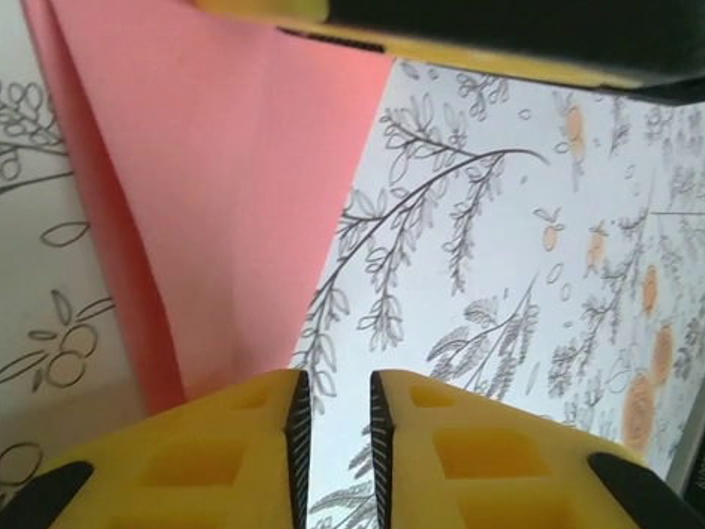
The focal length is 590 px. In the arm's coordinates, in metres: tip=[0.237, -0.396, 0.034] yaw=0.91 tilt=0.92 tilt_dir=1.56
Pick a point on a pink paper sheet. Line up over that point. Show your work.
Pink paper sheet: at (232, 126)
Spot straight below the gripper: (271, 374)
Offset right in the image ≈ -0.010 m
Offset up in the image ≈ 0.044 m
Image right, in the arm's axes = (cos(yaw), sin(yaw)) = (cos(0.91), sin(0.91)) = (0.614, 0.790)
Image up, in the arm's axes = (-sin(yaw), cos(yaw)) = (-0.790, 0.614)
Move = offset right × image right + offset up × image up = -0.010 × (0.614, 0.790) + 0.044 × (-0.790, 0.614) = (-0.041, 0.019) m
New position = tip + move = (0.237, -0.396) + (-0.041, 0.019) = (0.196, -0.377) m
Length of the move = √((-0.041)² + 0.019²) = 0.045 m
Lined up before the move (within 0.02 m)? 0.045 ≥ 0.02, so no
